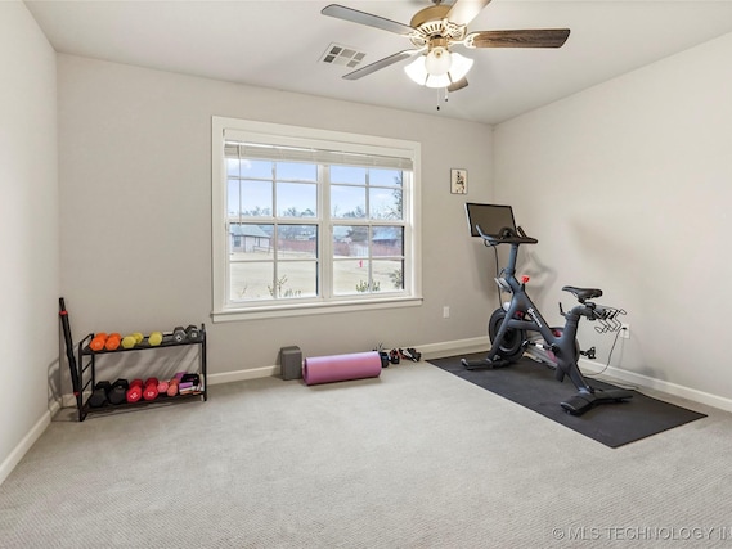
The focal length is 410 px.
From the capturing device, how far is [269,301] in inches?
151

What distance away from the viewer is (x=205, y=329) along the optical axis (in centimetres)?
350

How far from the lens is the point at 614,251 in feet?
11.7

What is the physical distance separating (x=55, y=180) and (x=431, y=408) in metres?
3.18

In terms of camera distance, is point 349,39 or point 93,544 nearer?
point 93,544

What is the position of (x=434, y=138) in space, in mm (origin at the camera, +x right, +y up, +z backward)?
(762, 1515, -4514)

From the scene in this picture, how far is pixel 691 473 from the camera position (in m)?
2.05

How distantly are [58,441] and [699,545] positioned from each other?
10.9ft

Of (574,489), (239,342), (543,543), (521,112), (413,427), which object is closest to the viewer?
(543,543)

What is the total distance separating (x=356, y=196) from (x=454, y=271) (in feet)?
4.71

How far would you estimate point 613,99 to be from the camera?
139 inches

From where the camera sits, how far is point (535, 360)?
4.17m

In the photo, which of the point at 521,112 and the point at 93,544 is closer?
the point at 93,544

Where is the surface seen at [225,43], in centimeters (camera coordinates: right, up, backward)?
(-99, 164, -291)

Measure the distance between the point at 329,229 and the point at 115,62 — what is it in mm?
2152

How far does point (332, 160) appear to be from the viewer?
4.00m

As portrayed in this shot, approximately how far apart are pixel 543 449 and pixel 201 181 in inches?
127

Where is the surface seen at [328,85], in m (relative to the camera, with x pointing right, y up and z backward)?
(-0.33, 1.69, -3.66)

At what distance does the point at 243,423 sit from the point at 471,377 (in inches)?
78.3

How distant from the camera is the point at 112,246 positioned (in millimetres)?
3221

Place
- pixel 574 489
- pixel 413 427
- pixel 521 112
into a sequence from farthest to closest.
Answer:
pixel 521 112 → pixel 413 427 → pixel 574 489

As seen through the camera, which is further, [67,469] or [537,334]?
[537,334]

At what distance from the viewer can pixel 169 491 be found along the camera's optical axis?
1.98 meters
